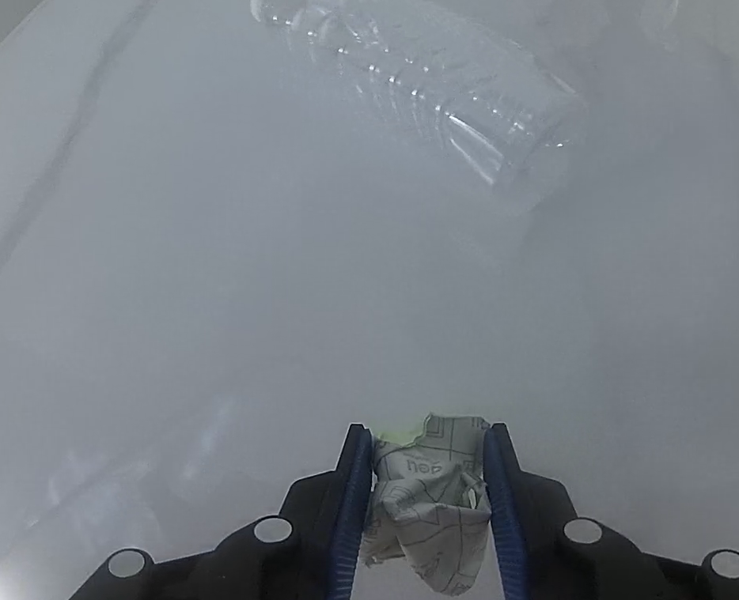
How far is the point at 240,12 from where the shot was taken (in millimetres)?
336

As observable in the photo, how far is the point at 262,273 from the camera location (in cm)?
21.6

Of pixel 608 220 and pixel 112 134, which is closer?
pixel 608 220

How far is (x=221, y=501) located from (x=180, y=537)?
0.084 feet

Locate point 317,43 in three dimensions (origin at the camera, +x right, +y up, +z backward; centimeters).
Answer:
(-2.8, 12.3, -21.1)

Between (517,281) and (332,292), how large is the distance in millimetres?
76

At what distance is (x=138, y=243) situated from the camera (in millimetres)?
244

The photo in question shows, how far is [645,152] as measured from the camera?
0.20 metres

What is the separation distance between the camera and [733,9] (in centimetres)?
24.8

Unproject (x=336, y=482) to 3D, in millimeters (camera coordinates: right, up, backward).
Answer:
(-7, -37, -94)

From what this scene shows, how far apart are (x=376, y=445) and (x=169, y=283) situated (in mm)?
154

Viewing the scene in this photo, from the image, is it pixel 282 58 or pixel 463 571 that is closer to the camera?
pixel 463 571

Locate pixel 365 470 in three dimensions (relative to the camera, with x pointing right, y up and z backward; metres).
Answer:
(-0.001, -0.038, -0.105)

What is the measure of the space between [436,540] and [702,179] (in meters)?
0.21

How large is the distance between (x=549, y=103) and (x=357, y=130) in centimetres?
11.2

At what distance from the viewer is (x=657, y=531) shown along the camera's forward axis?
0.14 meters

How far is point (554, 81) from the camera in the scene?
161mm

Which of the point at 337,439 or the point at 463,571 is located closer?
the point at 463,571

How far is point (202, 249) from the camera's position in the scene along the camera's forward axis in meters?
0.23

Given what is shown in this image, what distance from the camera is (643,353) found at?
16.5cm

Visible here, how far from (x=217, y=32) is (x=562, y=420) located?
35.8cm

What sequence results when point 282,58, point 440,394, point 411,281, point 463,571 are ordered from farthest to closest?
point 282,58 → point 411,281 → point 440,394 → point 463,571

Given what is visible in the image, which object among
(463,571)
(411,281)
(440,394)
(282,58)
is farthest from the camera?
(282,58)
